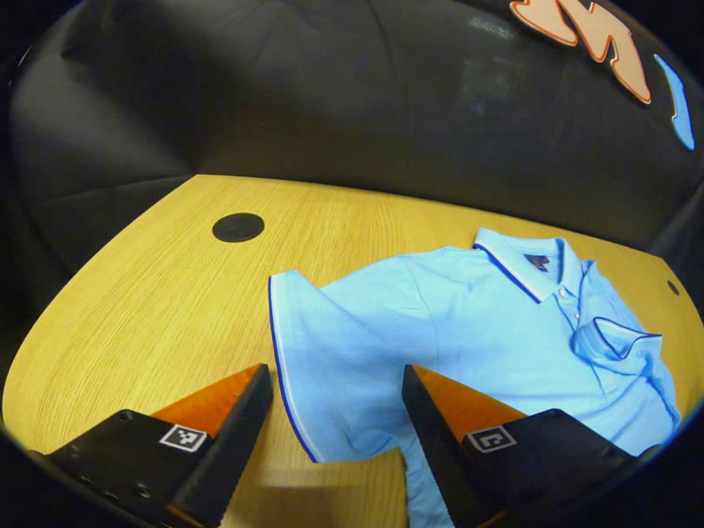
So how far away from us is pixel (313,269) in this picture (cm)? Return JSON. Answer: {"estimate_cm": 23.5}
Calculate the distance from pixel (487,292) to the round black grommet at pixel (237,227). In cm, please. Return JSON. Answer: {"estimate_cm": 26.0}
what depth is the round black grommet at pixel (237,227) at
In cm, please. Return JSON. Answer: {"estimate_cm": 26.9}
